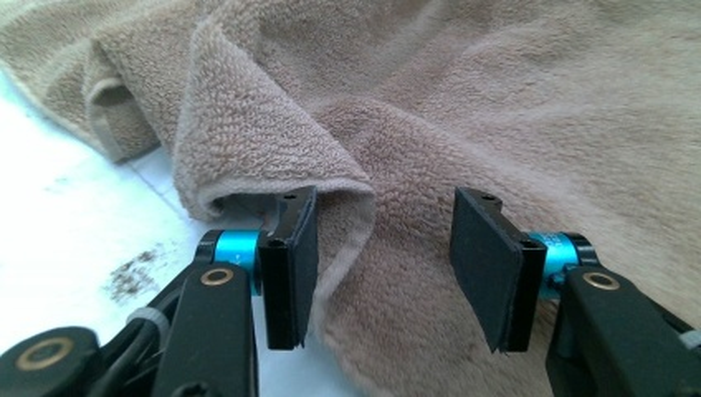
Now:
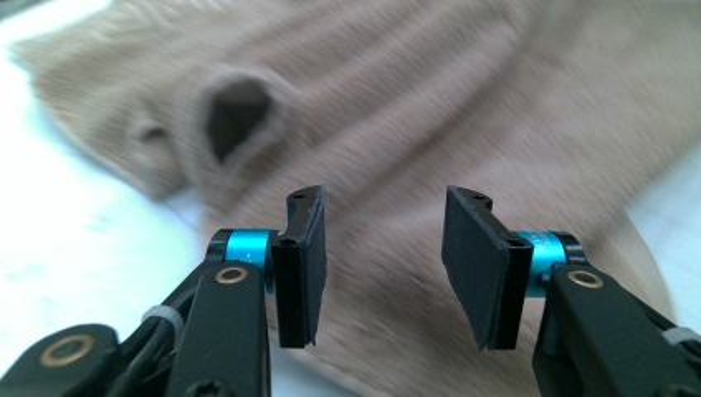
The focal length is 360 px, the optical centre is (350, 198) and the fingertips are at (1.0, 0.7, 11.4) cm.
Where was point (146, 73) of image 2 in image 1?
[108, 27]
